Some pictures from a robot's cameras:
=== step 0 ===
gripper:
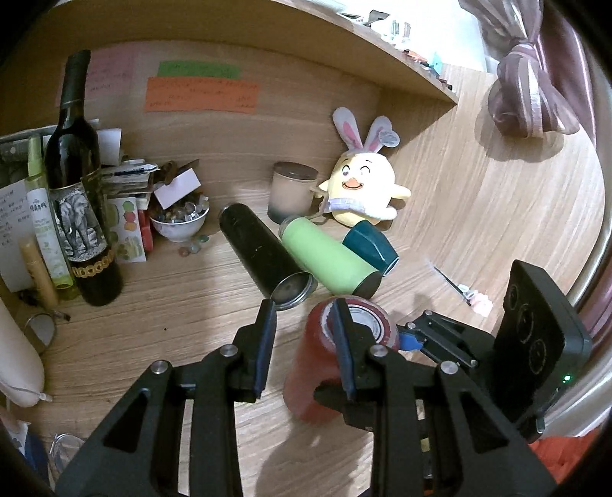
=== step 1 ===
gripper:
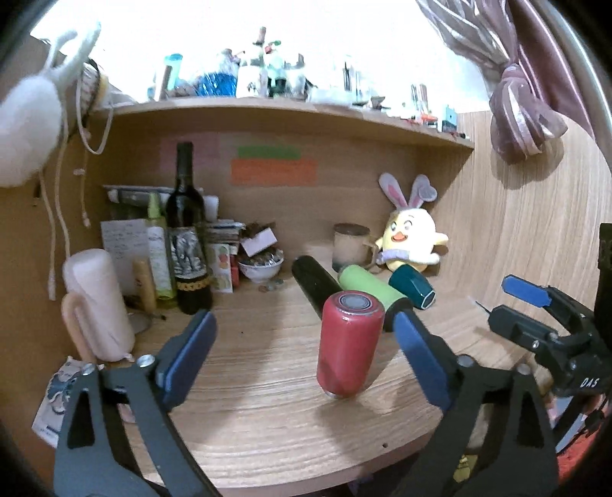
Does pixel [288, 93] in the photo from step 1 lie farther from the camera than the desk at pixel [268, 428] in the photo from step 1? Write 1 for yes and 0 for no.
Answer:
1
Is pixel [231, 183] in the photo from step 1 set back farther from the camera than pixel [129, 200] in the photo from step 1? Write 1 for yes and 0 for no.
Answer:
1
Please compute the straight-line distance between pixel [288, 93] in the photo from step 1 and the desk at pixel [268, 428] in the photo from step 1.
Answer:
46.1 cm
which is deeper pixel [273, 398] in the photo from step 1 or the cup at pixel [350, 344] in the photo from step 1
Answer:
pixel [273, 398] in the photo from step 1
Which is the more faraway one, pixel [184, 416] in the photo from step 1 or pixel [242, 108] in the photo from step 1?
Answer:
pixel [242, 108] in the photo from step 1
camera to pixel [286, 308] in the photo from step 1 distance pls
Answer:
43.5 cm
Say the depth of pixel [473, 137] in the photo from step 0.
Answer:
34.3 cm
